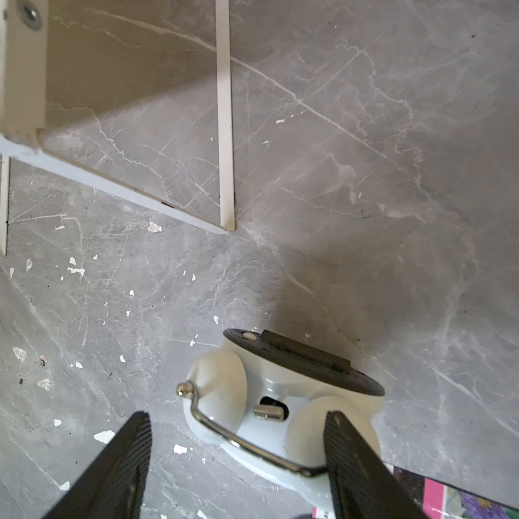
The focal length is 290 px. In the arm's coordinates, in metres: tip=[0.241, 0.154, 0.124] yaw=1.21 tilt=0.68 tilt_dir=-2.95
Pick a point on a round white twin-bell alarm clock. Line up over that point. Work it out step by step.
Round white twin-bell alarm clock: at (278, 381)
Where the gripper would land: (248, 410)
Error right in the picture ≈ 0.009 m
Error up in the picture ≈ 0.010 m
Picture right, in the arm's axes = (cos(yaw), sin(yaw)) = (cos(1.21), sin(1.21)) = (0.353, 0.936)
Picture up, in the arm's axes = (-sin(yaw), cos(yaw)) = (-0.936, 0.353)
Move = error right × picture right + error up × picture up = 0.009 × (0.353, 0.936) + 0.010 × (-0.936, 0.353) = (-0.006, 0.012) m
Goal = tip + move = (0.241, 0.154) + (-0.006, 0.012) = (0.235, 0.166) m
Distance to move = √((-0.006)² + 0.012²) = 0.013 m
Lined up before moving (within 0.02 m)? 0.013 < 0.02, so yes
